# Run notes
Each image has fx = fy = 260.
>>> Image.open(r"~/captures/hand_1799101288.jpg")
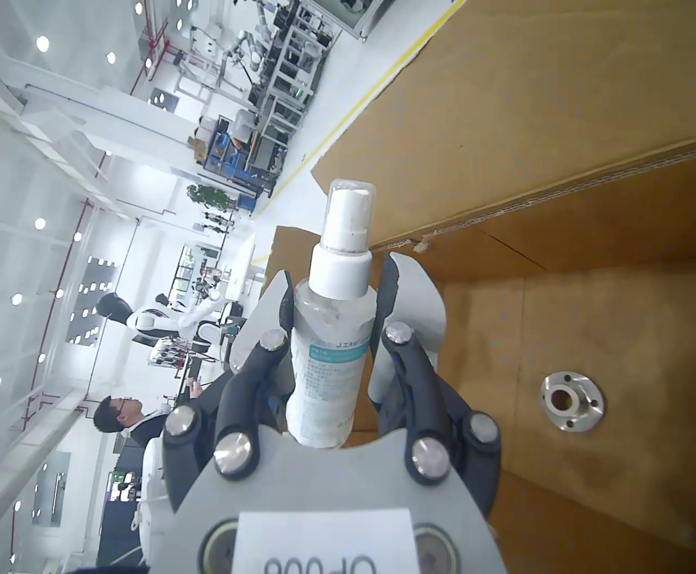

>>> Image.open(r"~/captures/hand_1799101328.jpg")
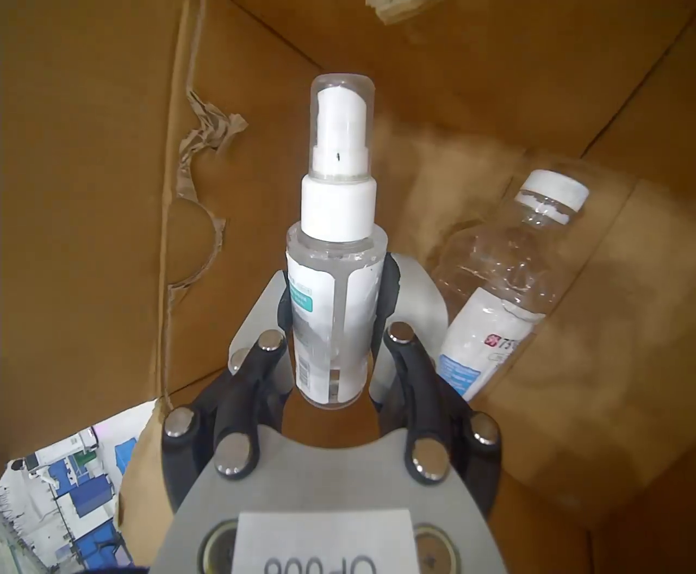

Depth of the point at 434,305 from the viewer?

About 0.09 metres

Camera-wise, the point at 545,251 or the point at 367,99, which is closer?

The point at 367,99

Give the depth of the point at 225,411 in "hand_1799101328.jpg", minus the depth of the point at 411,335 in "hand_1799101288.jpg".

-0.02 metres

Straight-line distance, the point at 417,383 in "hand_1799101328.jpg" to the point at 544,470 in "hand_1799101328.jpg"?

About 0.21 metres

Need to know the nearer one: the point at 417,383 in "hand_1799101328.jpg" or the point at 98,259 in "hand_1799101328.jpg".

The point at 417,383 in "hand_1799101328.jpg"

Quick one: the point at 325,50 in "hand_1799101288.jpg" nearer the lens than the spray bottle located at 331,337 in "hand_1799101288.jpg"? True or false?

False

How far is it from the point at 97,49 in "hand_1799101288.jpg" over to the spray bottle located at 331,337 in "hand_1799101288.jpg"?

About 8.54 metres

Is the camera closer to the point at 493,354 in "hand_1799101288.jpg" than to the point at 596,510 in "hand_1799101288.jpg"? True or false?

False

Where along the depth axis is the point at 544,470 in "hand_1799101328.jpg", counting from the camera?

About 0.18 metres

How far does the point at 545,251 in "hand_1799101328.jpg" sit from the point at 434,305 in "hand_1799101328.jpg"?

About 0.08 metres

